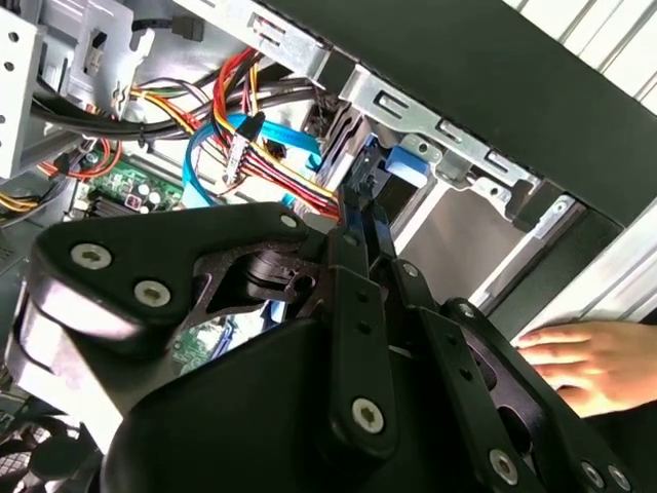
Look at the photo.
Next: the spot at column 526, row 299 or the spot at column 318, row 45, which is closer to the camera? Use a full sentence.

In the comparison between the spot at column 526, row 299 and the spot at column 318, row 45, the closer to the camera is the spot at column 318, row 45.

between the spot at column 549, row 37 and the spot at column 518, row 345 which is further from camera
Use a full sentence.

Between the spot at column 549, row 37 and the spot at column 518, row 345, the object deeper in the scene is the spot at column 518, row 345.

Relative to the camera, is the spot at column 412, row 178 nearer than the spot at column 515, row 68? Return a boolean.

false

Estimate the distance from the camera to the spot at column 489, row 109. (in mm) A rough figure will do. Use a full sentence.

The spot at column 489, row 109 lies at roughly 136 mm from the camera.

